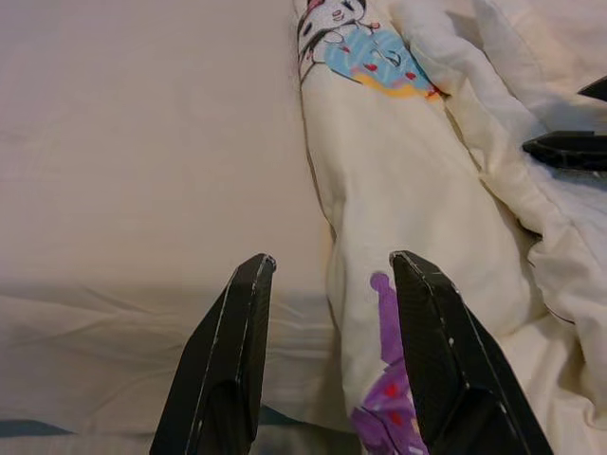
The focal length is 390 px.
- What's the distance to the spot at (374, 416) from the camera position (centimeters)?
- 22.8 cm, roughly.
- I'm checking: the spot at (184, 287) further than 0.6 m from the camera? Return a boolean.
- false
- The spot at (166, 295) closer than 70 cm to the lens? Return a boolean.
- true
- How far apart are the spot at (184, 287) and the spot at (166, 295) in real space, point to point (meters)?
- ~0.014 m
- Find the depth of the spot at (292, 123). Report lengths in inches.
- 14.3 in.
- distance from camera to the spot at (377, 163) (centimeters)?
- About 29.3 cm.
